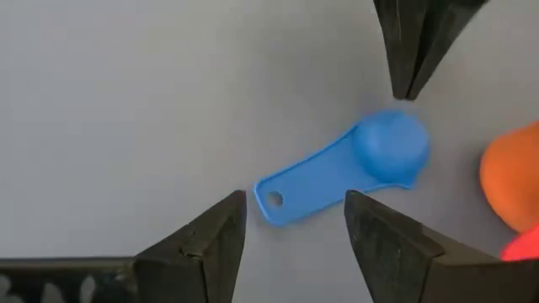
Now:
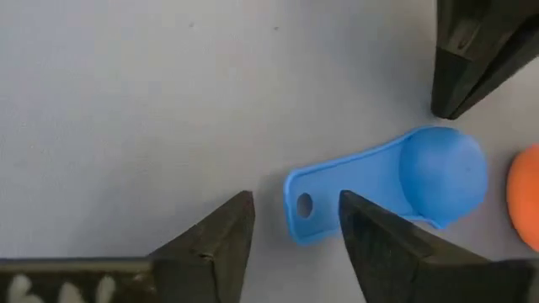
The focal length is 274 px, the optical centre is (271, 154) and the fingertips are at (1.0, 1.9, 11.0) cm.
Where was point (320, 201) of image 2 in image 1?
[290, 194]
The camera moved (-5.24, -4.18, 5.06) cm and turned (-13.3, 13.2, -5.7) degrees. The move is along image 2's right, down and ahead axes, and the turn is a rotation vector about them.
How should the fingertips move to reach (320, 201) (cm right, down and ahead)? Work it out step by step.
Same point in image 1: (290, 194)
Lens distortion: small
With the camera's turn undone = (290, 194) rotated by (13.3, -13.2, 5.7) degrees = (225, 128)
Disparity in x = 225 - 320 = -95 px
Pixels from centre = 225 - 271 = -46 px
Depth = (focal length * move right - pixels from centre * move ahead) / disparity = (274 * (-5.24) - (-46) * 5.06) / (-95) = (-1435.76 - (-232.76)) / (-95) = -1203 / (-95) = 12.7 cm
Right of the camera = (x - centre x) * depth / focal length = (320 - 271) * 12.7 / 274 = 2.3 cm
Down from the camera = (y - centre y) * depth / focal length = (201 - 154) * 12.7 / 274 = 2.2 cm
Offset = (right, down, depth) - fingertips = (2.3, 2.2, 12.7) - (1.0, 1.9, 11.0) = (1.3, 0.3, 1.7) cm
Would closing now pinch that exact spot? no
